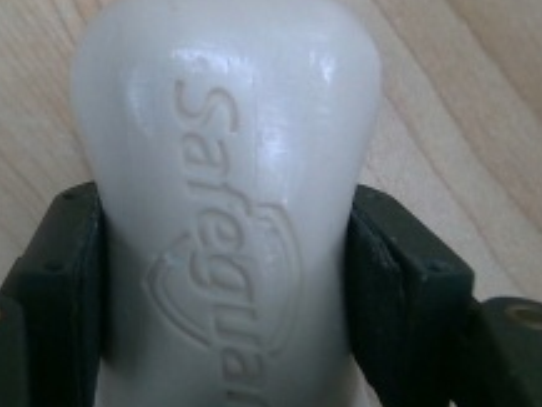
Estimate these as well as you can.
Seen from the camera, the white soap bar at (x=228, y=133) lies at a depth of 6.9cm.
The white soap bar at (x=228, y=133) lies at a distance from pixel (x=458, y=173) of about 6.4cm.
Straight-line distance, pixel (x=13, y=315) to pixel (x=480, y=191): 9.3cm.
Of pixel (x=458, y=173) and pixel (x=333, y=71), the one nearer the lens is pixel (x=333, y=71).
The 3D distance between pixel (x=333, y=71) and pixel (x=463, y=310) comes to 3.5cm.
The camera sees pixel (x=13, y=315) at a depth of 6.1cm.
